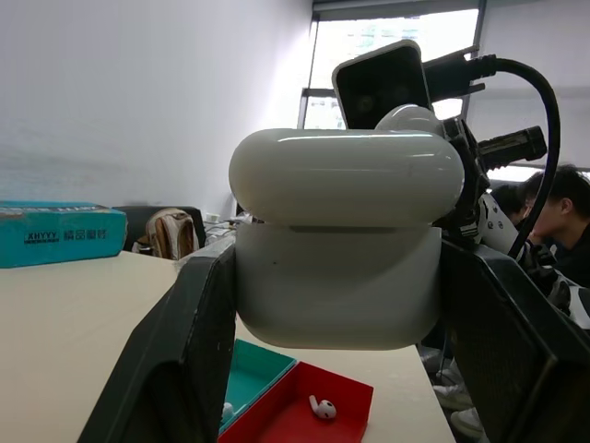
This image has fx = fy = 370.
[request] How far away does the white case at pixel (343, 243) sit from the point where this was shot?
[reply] About 87 millimeters.
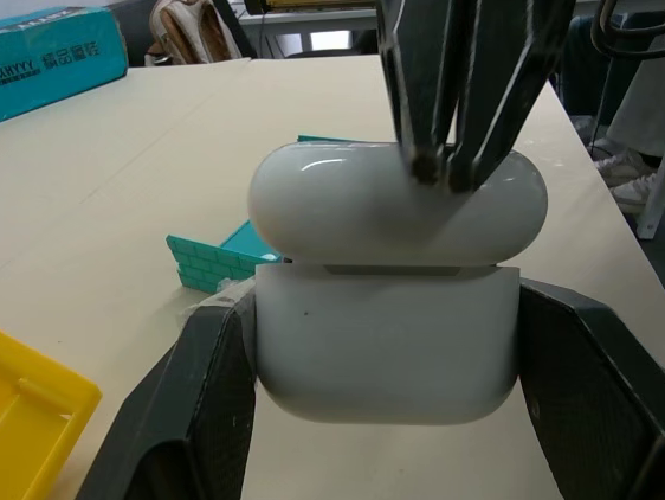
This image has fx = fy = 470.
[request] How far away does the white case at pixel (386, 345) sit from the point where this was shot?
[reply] About 84 millimeters.
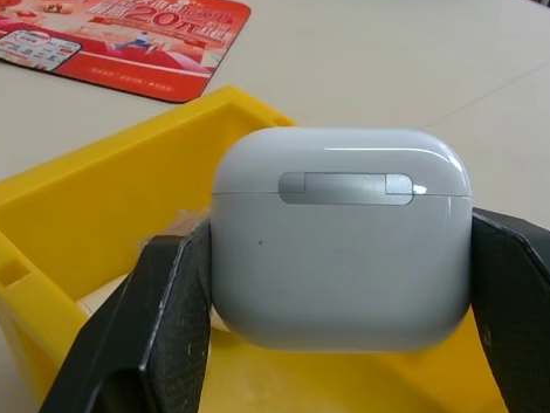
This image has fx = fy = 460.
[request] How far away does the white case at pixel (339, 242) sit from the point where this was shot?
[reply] About 88 millimeters.
